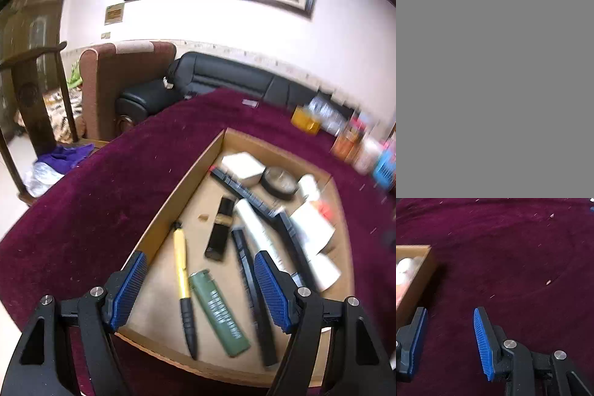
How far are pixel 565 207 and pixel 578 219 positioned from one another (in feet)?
0.159

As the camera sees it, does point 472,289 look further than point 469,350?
Yes

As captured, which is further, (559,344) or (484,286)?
(484,286)

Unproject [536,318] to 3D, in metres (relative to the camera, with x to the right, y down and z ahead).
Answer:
(0.046, 0.024, 0.181)

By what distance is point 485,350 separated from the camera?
3.38 inches

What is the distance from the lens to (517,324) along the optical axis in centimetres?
18.0

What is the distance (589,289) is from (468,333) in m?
0.152

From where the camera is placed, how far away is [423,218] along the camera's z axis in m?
0.351

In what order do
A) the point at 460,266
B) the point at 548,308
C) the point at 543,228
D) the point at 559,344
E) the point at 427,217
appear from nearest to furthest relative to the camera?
the point at 559,344 < the point at 548,308 < the point at 460,266 < the point at 543,228 < the point at 427,217

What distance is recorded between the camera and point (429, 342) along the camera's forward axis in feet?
0.572

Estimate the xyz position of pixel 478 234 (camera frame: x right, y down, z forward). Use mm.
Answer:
(-27, -106, 279)

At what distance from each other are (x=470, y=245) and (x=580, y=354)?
0.224 meters

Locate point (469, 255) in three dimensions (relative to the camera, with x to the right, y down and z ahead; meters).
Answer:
(-0.038, -0.063, 0.251)

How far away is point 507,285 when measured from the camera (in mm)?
210

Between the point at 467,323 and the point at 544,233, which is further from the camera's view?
the point at 544,233

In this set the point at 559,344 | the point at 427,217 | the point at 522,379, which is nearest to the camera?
the point at 522,379

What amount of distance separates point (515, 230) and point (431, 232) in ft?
0.545

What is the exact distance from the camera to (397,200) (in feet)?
3.642

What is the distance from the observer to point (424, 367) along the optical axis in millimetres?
158

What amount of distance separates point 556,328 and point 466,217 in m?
0.274

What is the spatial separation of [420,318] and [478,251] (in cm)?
17.9

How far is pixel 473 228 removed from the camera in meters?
0.292

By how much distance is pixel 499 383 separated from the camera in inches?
5.73
